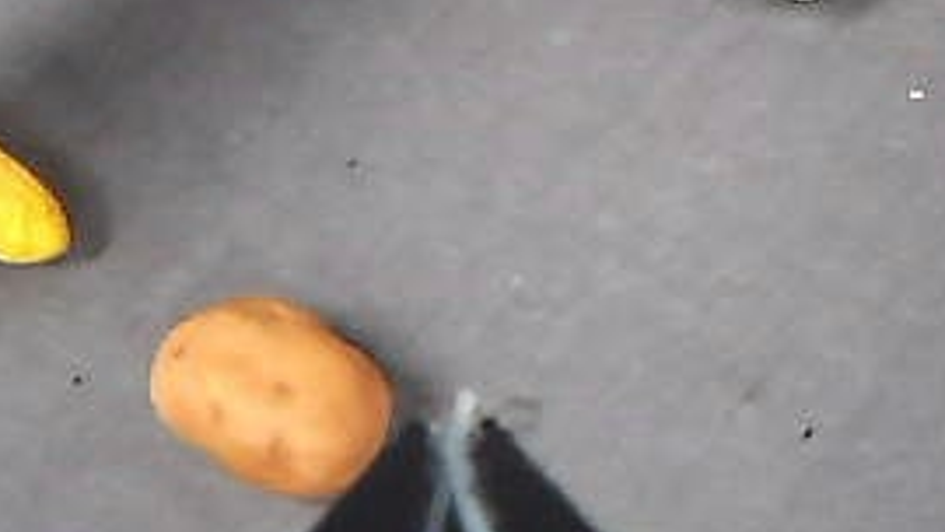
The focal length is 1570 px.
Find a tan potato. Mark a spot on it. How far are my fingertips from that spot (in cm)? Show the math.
Where the fingertips would meet: pixel (457, 457), depth ≈ 13.4 cm
Tan potato: pixel (257, 383), depth ≈ 54.4 cm
Ahead = object depth − fingertip depth = 54.4 − 13.4 = 41.0 cm
Right of the fingertips ≈ -6.9 cm
Down from the fingertips ≈ 5.4 cm
Straight-line distance = √(ahead² + right² + down²) = √(41.0² + (-6.9)² + 5.4²) = 41.9 cm
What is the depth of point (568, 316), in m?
0.60
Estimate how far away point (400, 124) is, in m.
0.66
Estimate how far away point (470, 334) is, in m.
0.60
